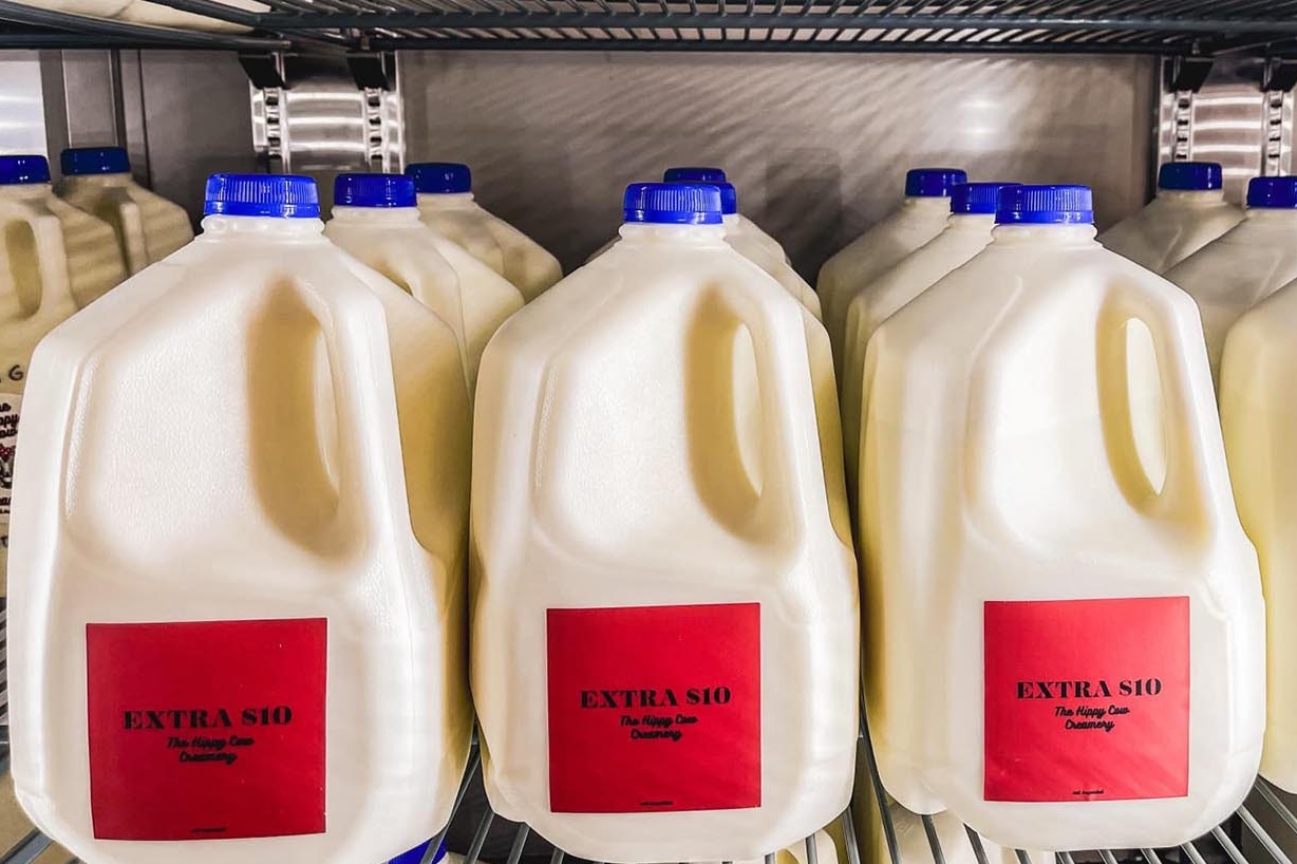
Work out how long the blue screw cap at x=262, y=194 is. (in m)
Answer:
approx. 0.039 m
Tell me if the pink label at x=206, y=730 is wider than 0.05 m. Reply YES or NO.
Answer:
YES
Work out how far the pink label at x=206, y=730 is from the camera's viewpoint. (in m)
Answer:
approx. 0.623 m
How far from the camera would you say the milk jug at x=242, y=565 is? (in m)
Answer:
approx. 0.612 m
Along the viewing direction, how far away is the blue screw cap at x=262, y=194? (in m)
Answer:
approx. 0.628 m
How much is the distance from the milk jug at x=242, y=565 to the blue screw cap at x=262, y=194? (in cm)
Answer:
approx. 13.1 cm
